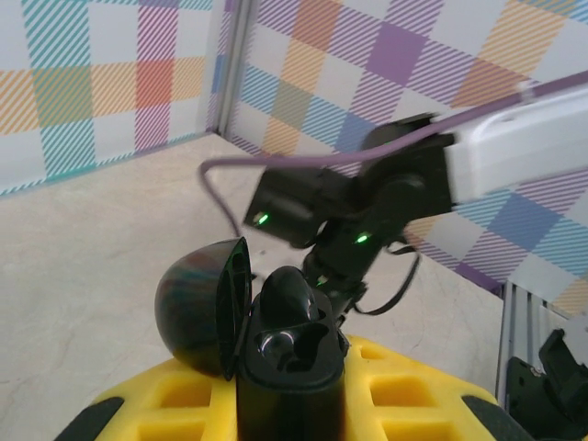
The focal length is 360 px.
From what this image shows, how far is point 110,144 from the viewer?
665 mm

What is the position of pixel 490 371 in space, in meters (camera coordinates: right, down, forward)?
(0.290, 0.216, 0.515)

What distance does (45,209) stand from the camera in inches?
20.50

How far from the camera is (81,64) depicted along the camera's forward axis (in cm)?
54.6

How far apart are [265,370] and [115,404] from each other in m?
0.027

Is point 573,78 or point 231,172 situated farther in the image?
point 231,172

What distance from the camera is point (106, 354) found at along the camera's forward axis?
1.258 ft

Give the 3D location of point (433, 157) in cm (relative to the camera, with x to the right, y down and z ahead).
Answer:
(10.2, -4.5, 25.3)

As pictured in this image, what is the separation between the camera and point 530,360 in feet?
1.826

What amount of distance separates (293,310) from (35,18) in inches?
23.00

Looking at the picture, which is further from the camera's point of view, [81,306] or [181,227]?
[181,227]

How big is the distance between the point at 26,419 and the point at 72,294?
0.143m

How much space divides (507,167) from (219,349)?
0.256 m

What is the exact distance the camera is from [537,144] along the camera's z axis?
9.49 inches

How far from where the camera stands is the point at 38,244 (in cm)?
46.9

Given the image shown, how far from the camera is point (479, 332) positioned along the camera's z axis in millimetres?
574

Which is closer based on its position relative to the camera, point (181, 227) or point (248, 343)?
point (248, 343)

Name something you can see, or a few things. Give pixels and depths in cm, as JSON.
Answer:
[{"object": "open black charging case", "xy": [280, 344], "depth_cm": 7.7}]
